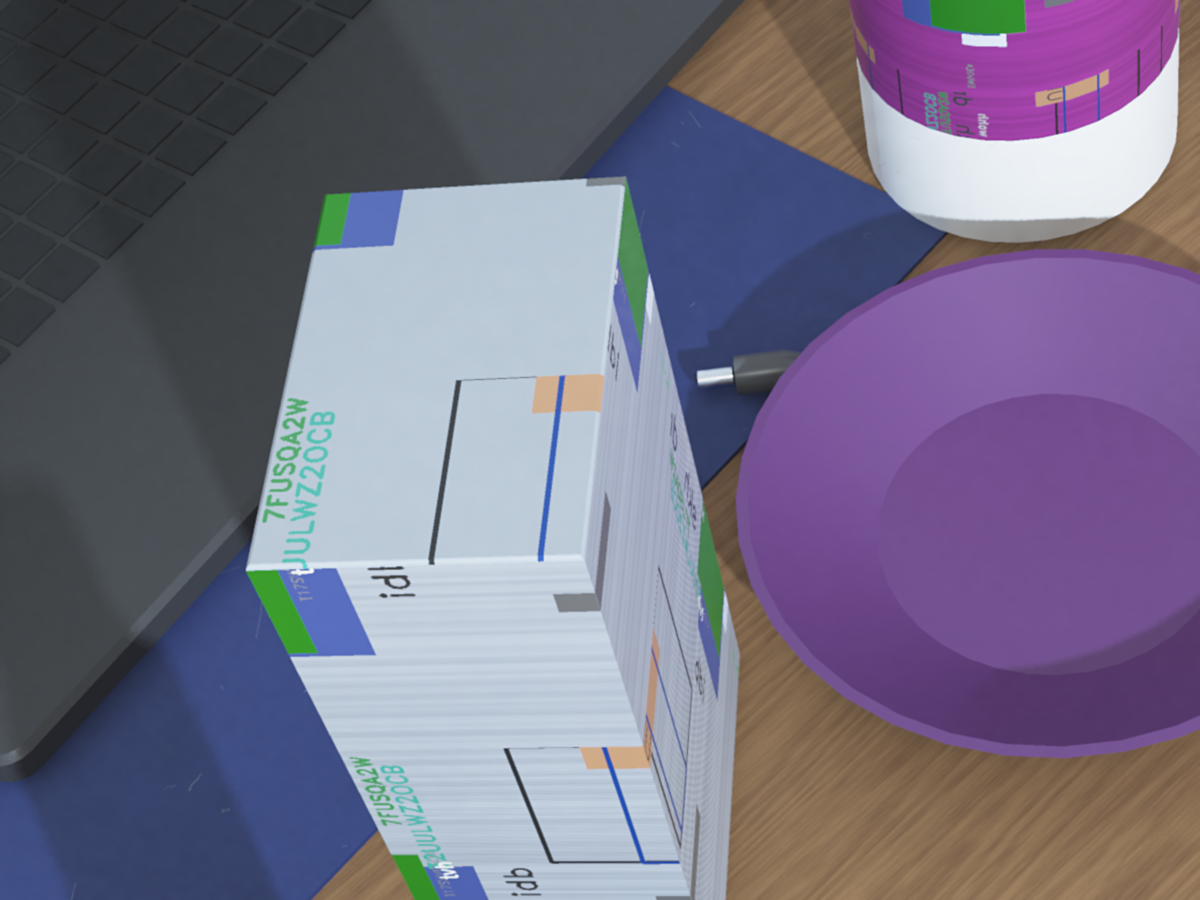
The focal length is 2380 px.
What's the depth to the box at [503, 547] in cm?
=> ~41.0 cm
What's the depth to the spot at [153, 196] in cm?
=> ~71.5 cm
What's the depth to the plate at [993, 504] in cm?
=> ~60.6 cm
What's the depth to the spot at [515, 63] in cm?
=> ~72.4 cm
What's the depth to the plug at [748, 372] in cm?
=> ~63.7 cm
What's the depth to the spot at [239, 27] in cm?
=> ~75.7 cm
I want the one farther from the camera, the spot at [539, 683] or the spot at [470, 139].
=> The spot at [470, 139]
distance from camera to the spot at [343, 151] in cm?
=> ~71.4 cm
